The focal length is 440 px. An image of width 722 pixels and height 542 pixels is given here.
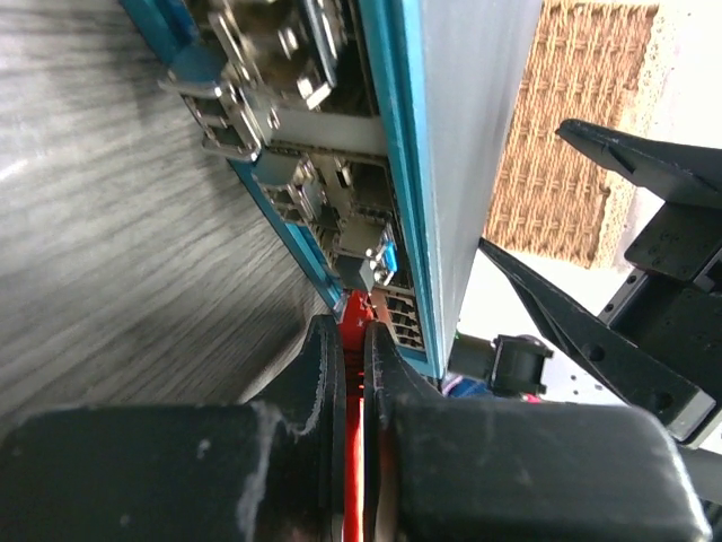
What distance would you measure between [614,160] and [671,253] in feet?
0.18

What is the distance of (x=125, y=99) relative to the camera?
2.62 inches

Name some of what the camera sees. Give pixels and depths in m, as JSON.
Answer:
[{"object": "sockets", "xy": [361, 243], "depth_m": 0.091}, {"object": "red plug", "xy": [359, 302], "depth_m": 0.143}]

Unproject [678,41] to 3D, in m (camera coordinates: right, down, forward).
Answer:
(0.280, -0.205, 0.388)

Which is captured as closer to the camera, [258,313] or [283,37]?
[283,37]

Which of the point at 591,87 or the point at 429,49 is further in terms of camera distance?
the point at 591,87

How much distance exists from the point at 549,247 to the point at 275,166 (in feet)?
1.37

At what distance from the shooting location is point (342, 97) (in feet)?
0.22

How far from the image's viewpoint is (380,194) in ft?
0.29

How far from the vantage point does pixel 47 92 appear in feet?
0.18

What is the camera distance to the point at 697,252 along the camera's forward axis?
8.36 inches

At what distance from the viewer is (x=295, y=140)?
8.3 cm

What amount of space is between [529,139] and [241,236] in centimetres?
40.3

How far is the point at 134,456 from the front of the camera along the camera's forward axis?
3.1 centimetres

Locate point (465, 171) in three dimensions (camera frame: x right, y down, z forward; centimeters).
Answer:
(2.9, -2.9, 12.6)

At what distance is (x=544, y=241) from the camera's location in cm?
44.8

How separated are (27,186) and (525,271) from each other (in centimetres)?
21.3

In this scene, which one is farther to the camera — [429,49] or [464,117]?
[464,117]
